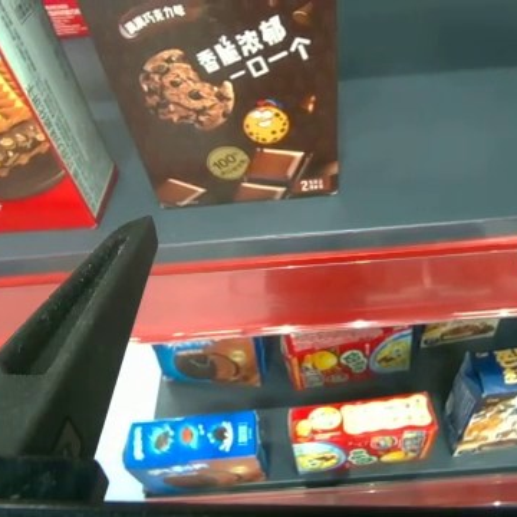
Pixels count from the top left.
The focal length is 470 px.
What's the physical length of the orange box located at (356, 432)?
1. 21.6 centimetres 2. 14.0 centimetres
Answer:
2.
